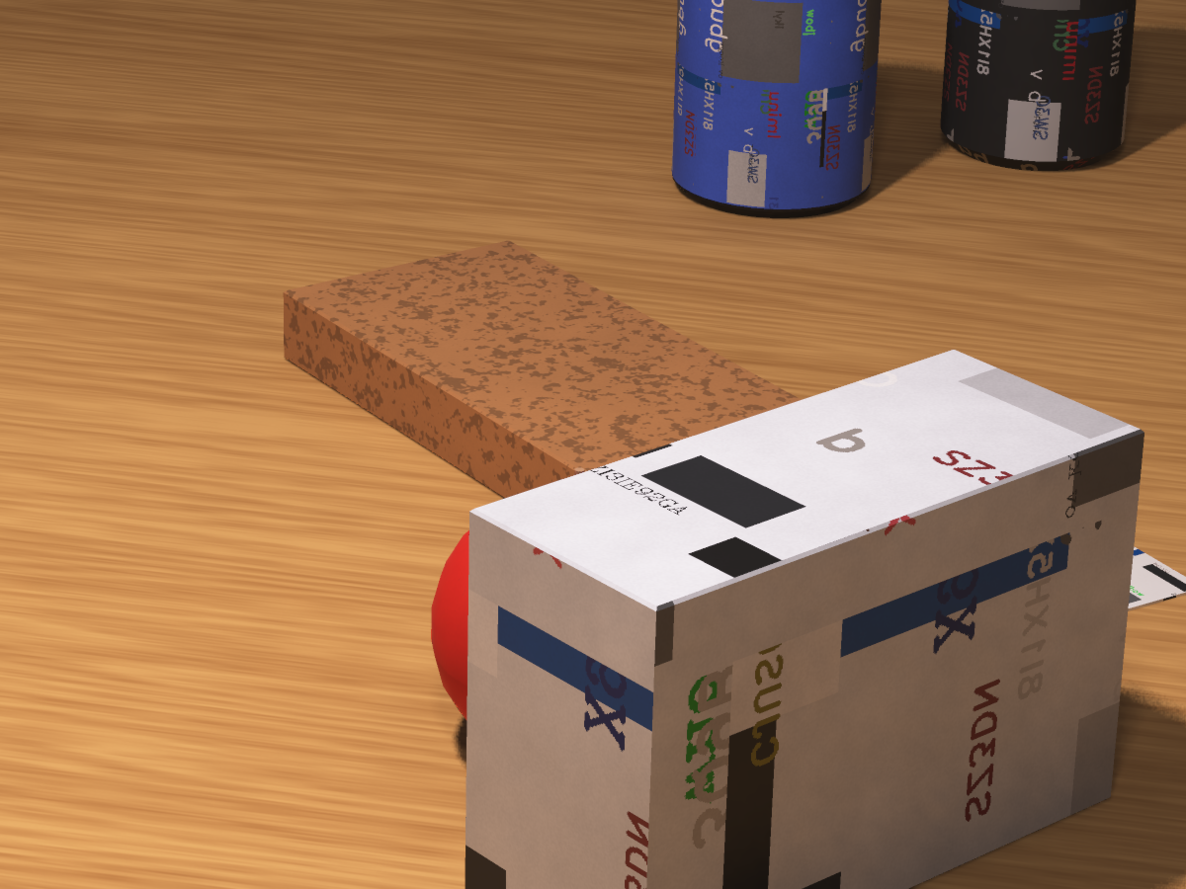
1. Give the depth of the box at x=513, y=365 relative to the camera.
1152 millimetres
2. Tell me the distance from the viewpoint to pixel x=190, y=254.
1300 millimetres
3. Distance of pixel x=571, y=694 relative to pixel x=1103, y=327?
454 millimetres
4. Depth difference? pixel x=913, y=335 vs. pixel x=786, y=783.
378 millimetres
